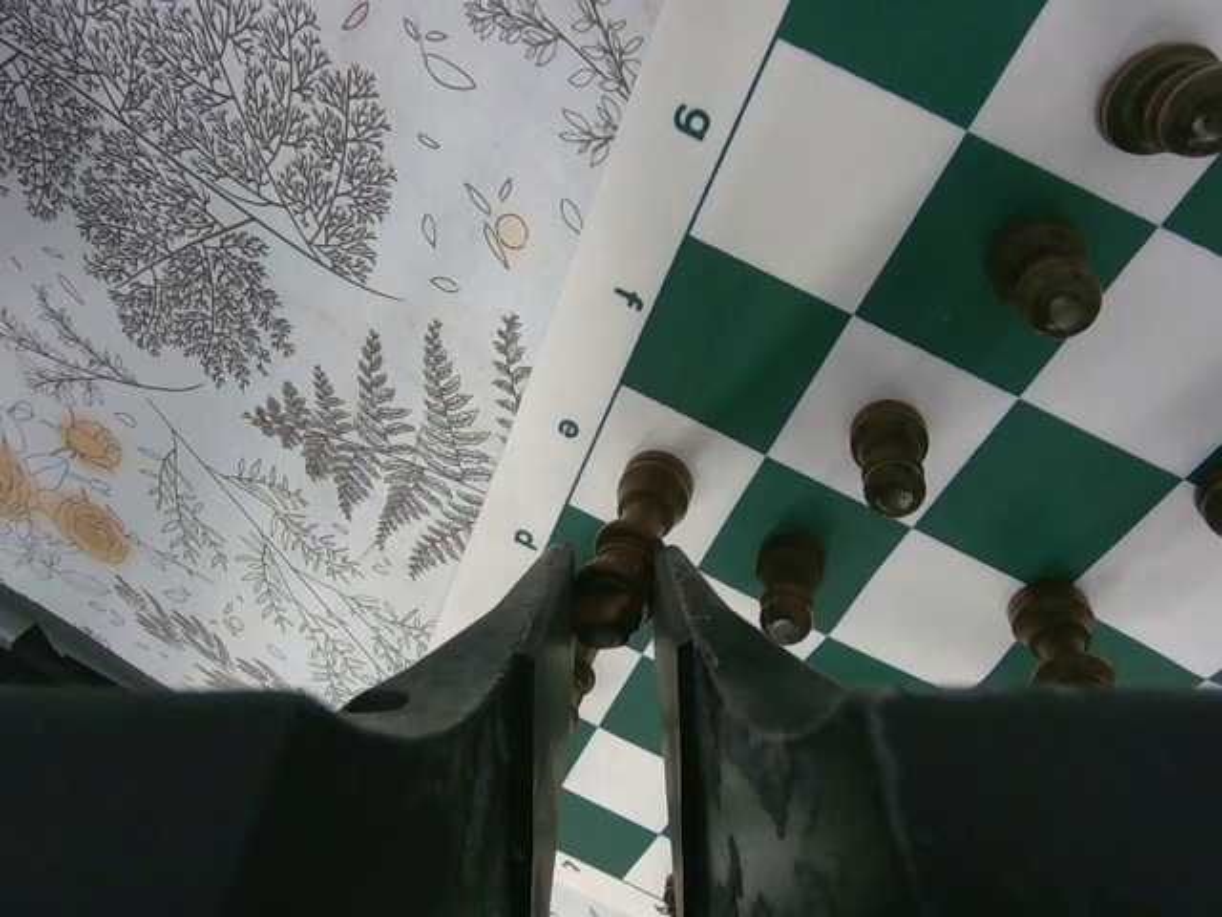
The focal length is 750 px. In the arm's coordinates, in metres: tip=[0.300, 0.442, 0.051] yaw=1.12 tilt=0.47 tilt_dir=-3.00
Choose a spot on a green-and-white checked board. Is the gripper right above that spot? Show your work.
Green-and-white checked board: at (799, 249)
Where the gripper would land: (609, 563)
Error right in the image ~ 0.029 m
Error up in the image ~ 0.056 m
Image right, in the arm's axes = (cos(yaw), sin(yaw)) = (cos(1.12), sin(1.12)) = (0.436, 0.900)
Image up, in the arm's axes = (-sin(yaw), cos(yaw)) = (-0.900, 0.436)
Move = error right * image right + error up * image up = 0.029 * (0.436, 0.900) + 0.056 * (-0.900, 0.436) = (-0.038, 0.051) m
New position = tip + move = (0.300, 0.442) + (-0.038, 0.051) = (0.262, 0.493) m
Length of the move = sqrt((-0.038)**2 + 0.051**2) = 0.064 m
Lined up (within 0.02 m)? 0.064 >= 0.02, so no
